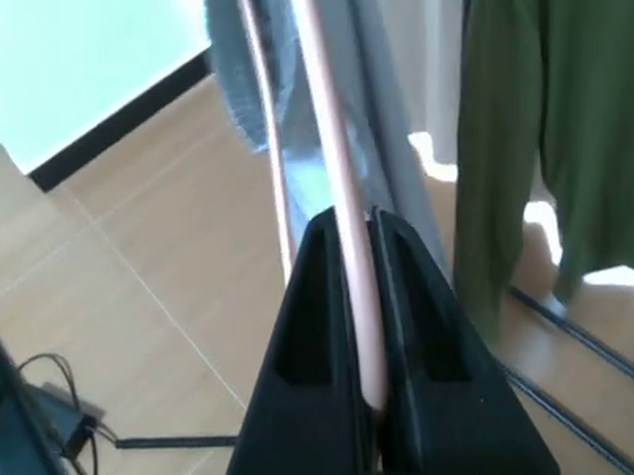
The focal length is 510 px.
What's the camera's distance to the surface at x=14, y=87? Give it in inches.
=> approx. 60.5in
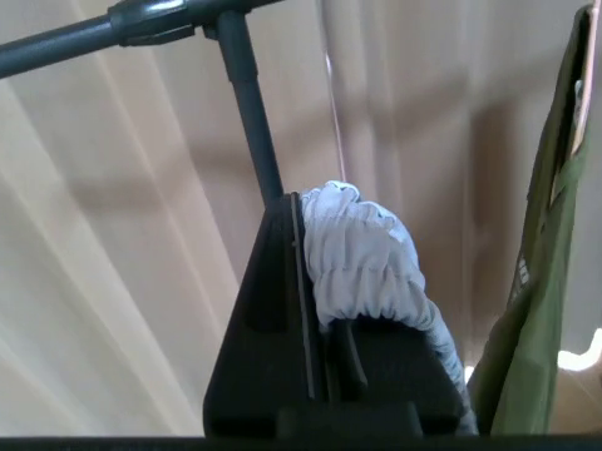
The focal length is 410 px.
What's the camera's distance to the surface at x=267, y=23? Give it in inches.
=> approx. 17.4in
